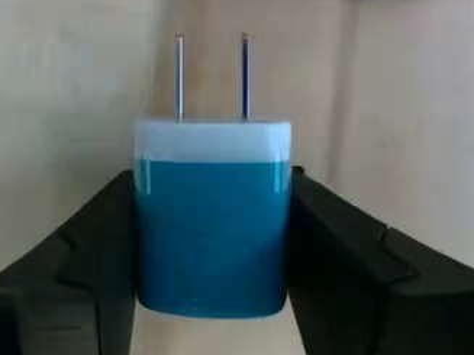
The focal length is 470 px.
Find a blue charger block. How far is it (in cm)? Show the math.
Position in the image: (213, 170)
Edges: (210, 316), (212, 123)
Size in pixels = sqrt((212 - 210)**2 + (316 - 123)**2) = 193 px
Real size ~ 3.8 cm
Depth = focal length * real size / size in pixels = 470 * 3.8 / 193 = 9.3 cm
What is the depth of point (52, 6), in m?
0.120
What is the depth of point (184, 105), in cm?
12.1
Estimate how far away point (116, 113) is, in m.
0.121
